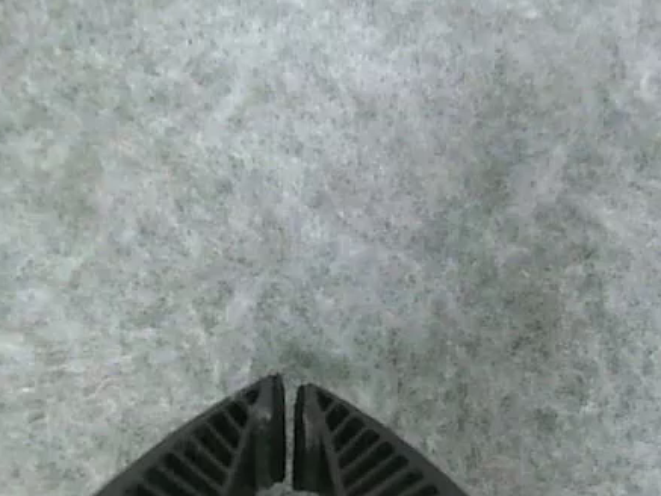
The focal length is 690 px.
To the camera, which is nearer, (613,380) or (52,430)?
(52,430)

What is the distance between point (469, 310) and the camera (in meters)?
0.151

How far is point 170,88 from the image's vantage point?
0.464ft

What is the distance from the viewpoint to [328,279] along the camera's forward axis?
0.144m

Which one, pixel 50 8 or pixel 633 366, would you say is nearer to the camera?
pixel 50 8

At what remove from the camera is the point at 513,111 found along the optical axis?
0.162 metres

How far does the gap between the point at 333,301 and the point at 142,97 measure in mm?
57

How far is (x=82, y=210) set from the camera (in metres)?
0.133

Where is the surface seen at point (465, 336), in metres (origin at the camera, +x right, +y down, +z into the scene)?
(0.029, 0.019, 0.149)

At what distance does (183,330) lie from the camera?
0.441 feet

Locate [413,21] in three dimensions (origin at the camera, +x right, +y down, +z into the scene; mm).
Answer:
(19, -51, 159)

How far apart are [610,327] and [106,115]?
0.119 meters

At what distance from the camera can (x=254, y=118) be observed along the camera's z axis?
14.5cm

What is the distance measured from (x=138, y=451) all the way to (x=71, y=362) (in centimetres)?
2.1

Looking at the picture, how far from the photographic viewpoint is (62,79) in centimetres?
13.6

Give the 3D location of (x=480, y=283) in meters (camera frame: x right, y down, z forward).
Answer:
(0.033, 0.008, 0.152)

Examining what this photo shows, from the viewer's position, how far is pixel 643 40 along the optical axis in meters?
0.173

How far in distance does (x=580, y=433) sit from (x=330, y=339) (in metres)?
0.061

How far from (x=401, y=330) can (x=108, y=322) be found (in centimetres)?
6.0

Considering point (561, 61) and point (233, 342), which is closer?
point (233, 342)
